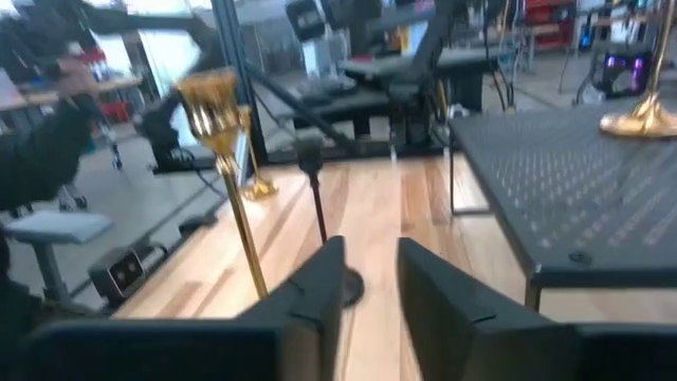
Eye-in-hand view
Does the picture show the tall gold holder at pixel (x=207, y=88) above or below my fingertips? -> In the picture, the tall gold holder at pixel (x=207, y=88) is above the fingertips.
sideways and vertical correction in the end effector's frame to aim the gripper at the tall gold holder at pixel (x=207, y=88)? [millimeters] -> The gripper should go 69 millimeters to the left and 46 millimeters up.
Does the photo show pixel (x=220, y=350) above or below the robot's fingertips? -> Pixel (x=220, y=350) appears below the robot's fingertips in the photo.
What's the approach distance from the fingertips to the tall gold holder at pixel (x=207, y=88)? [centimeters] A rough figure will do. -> 6 centimeters from the fingertips.
